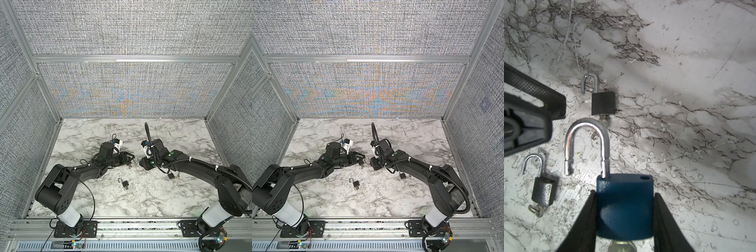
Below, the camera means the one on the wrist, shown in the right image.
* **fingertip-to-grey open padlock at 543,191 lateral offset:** 11.0 cm to the left
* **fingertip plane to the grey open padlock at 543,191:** 6.7 cm
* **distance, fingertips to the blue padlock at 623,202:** 1.0 cm
